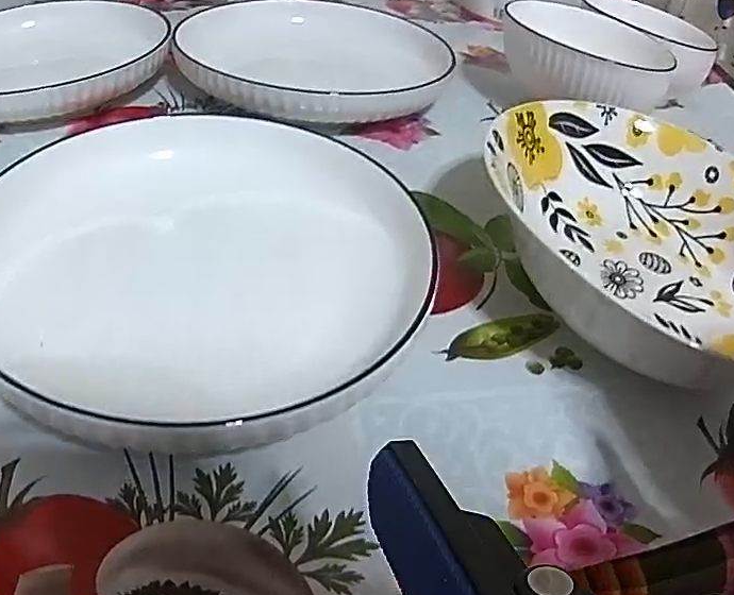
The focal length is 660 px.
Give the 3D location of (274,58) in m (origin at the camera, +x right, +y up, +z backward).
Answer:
(-0.057, 0.164, -0.427)

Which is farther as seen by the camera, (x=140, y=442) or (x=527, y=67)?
(x=527, y=67)

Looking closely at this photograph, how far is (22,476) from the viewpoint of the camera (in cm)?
17.0

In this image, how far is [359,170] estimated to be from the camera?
272 mm

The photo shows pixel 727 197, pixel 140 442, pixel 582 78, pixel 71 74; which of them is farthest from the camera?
pixel 71 74

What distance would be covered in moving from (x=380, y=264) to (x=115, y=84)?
0.18 meters

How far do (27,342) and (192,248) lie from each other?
80 mm

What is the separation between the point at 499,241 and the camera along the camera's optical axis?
11.76 inches

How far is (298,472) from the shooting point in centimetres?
19.2

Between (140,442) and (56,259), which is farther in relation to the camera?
(56,259)

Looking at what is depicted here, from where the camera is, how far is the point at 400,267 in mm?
245

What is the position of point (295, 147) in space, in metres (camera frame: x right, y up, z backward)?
(-0.030, 0.066, -0.282)

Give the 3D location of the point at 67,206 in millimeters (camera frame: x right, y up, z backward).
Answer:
(-123, 38, -249)

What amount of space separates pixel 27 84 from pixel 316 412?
0.33 m

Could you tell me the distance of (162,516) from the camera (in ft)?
0.56

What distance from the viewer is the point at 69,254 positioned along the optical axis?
0.780 feet

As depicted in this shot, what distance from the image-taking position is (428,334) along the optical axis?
0.24 m

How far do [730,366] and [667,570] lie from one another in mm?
66

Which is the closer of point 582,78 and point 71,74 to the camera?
point 582,78

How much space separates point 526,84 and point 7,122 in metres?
0.31

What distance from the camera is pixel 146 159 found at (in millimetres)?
271

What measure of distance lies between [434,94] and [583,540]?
25.0cm

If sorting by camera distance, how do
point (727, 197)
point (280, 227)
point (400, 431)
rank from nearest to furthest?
point (400, 431), point (280, 227), point (727, 197)
